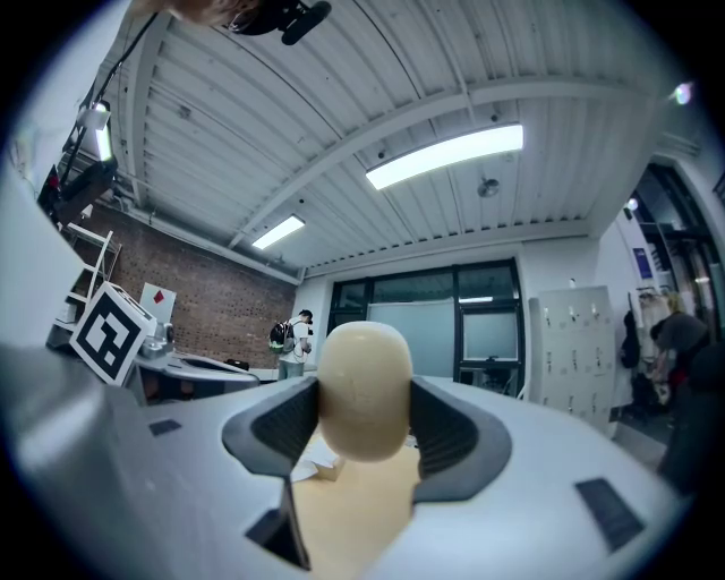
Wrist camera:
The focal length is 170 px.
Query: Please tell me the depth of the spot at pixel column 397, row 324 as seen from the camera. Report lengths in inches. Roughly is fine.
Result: 112 in.
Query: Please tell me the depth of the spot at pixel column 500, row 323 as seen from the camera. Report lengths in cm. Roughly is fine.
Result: 198 cm.
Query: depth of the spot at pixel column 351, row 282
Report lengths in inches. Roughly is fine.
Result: 145 in.
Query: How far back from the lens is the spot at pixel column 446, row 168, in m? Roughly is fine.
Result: 1.31 m.
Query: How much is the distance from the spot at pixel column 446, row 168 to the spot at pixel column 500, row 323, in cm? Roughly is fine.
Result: 205 cm.
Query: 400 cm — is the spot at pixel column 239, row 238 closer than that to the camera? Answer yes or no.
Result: Yes.
